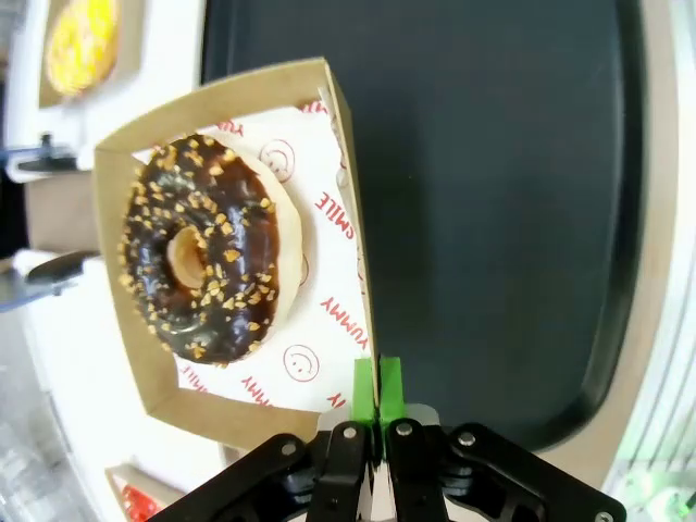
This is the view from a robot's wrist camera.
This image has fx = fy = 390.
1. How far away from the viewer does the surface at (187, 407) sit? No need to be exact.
18 cm
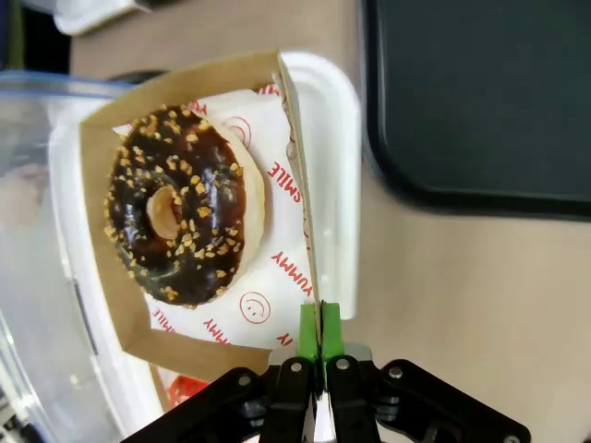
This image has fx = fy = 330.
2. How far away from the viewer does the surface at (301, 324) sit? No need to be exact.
12 cm
